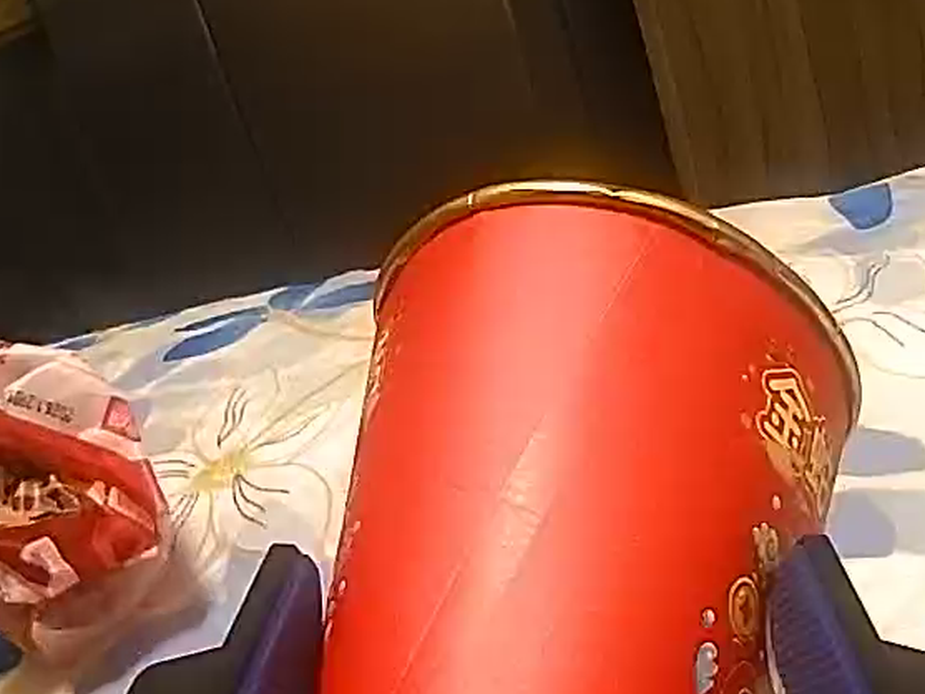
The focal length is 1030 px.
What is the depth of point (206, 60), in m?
0.98
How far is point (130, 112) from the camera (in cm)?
110.7
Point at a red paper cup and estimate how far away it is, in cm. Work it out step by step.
Location: (613, 405)
Endpoints: (346, 514), (764, 583)
Size in pixels = √((764 - 346)² + (583 - 514)²) = 424 px
True size ≈ 4.8 cm
Depth = focal length × true size / size in pixels = 1030 × 4.8 / 424 = 11.7 cm
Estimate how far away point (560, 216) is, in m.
0.12
